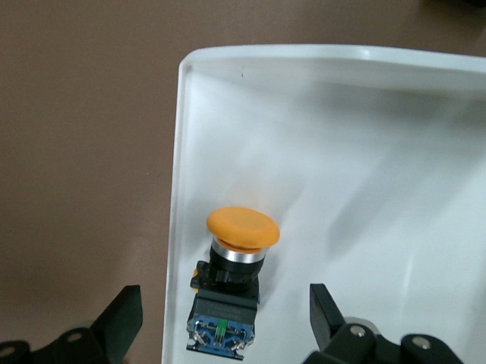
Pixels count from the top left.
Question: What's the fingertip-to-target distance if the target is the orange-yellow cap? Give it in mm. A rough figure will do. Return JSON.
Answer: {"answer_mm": 37}

